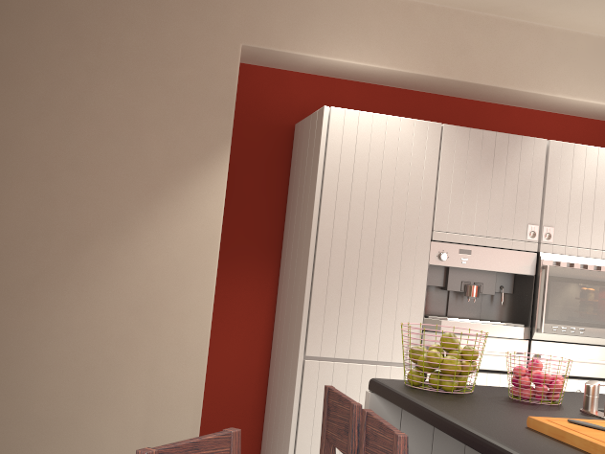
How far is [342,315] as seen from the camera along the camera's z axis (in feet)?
14.3

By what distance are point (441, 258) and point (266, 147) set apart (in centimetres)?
127

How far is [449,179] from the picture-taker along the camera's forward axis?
177 inches

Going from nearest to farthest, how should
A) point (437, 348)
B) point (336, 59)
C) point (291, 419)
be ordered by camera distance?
point (437, 348)
point (291, 419)
point (336, 59)

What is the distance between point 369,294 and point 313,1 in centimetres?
164

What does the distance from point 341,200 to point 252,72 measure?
113 cm

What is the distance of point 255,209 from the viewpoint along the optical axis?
5.00m

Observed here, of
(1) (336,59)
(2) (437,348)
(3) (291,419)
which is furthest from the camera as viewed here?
(1) (336,59)

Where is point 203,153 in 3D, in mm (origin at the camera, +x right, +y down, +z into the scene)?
(-524, -388, 4512)

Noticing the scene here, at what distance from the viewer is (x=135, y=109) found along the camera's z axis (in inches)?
175

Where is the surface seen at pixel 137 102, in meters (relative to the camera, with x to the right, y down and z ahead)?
(-0.86, -0.65, 4.44)

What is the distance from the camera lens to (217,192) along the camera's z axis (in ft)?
14.8

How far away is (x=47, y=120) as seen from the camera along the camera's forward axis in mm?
4342

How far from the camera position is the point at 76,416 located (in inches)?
171

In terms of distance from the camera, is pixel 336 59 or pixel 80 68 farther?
pixel 336 59

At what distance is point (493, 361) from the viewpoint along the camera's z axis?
14.9 ft

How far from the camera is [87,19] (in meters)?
4.39

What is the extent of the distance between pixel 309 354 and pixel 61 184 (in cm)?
153

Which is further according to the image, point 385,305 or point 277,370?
point 277,370

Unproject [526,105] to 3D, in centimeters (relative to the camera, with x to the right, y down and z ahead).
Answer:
(142, -77, 533)

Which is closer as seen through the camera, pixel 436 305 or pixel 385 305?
pixel 385 305

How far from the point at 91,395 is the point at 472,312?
82.3 inches

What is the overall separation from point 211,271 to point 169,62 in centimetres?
112
